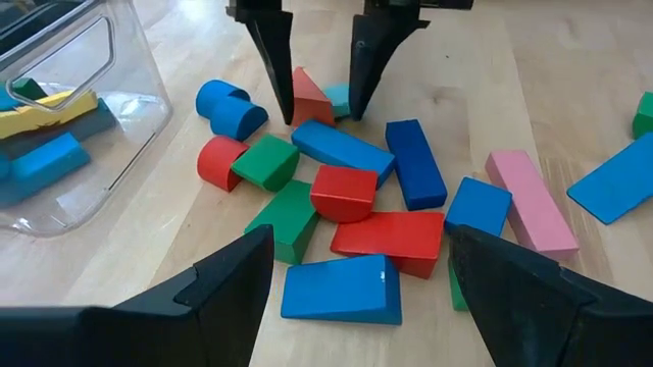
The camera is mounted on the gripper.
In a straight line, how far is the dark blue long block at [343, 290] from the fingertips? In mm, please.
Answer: 66
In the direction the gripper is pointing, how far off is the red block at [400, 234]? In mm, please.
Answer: 66
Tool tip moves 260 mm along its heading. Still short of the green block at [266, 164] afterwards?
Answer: Nope
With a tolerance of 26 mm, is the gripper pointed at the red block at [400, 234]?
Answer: Nope
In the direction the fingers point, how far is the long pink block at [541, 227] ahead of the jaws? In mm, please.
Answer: 70
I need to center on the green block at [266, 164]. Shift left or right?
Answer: left
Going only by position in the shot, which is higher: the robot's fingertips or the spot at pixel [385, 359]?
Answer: The robot's fingertips
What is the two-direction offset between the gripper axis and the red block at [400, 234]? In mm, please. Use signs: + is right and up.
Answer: [29, -31]
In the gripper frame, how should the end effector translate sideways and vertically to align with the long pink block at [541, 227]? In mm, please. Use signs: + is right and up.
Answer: [110, -30]
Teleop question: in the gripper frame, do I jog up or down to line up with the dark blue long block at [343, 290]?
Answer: down
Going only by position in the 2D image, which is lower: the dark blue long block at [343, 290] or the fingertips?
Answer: The dark blue long block at [343, 290]
